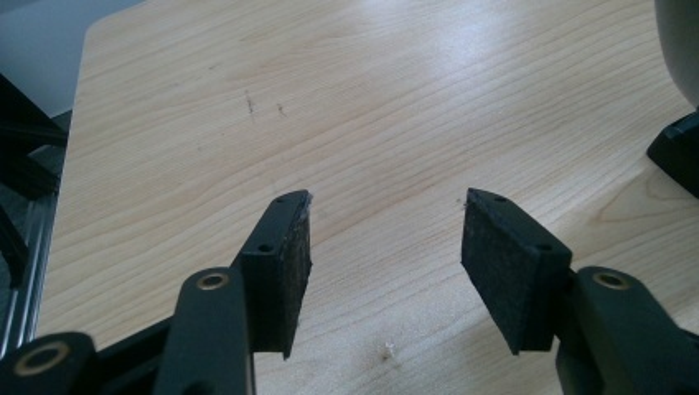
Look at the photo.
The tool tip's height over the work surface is 64 mm.
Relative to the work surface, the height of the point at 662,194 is 0 mm.
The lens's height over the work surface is 161 mm.
